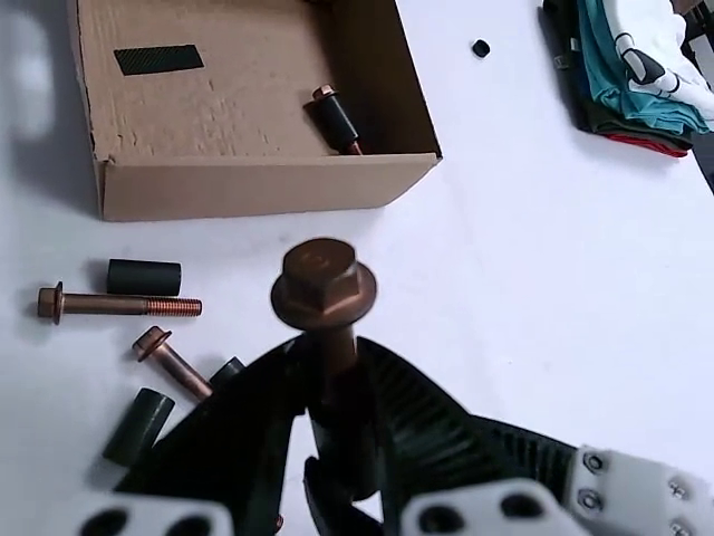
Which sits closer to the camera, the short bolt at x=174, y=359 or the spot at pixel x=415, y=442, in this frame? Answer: The spot at pixel x=415, y=442, I think.
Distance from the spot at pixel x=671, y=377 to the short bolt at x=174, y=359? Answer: Best guess: 41.4 cm.
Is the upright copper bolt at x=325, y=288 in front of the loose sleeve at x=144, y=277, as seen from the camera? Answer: Yep
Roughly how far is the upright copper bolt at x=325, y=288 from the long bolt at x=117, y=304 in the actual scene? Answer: ~18.1 cm
